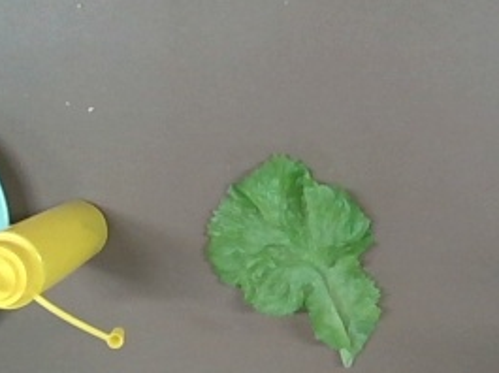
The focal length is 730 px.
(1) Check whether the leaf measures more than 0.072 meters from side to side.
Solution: Yes
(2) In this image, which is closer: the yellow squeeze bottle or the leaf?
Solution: yellow squeeze bottle
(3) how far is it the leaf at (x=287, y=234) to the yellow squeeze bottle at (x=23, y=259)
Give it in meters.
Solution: 0.202
